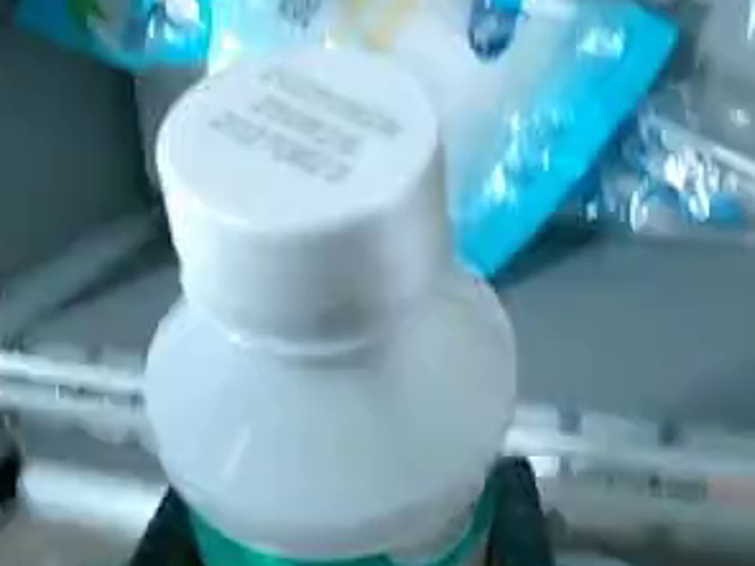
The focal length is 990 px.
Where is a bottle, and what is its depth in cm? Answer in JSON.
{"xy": [330, 368], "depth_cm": 10.5}
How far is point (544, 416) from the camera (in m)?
0.206
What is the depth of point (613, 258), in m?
0.260
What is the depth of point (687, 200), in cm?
26.1
